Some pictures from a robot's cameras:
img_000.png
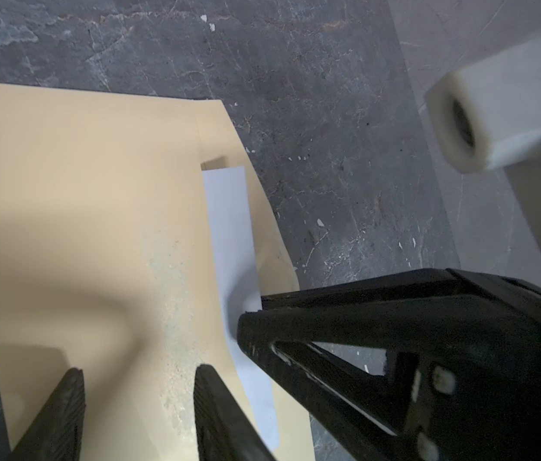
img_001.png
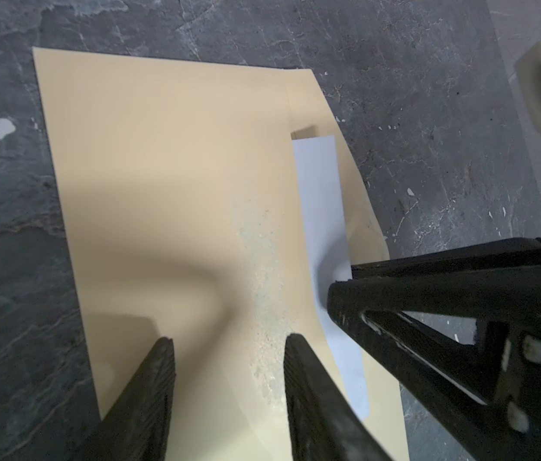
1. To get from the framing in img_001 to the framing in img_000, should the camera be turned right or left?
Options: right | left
right
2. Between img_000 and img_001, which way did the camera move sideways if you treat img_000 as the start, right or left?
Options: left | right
left
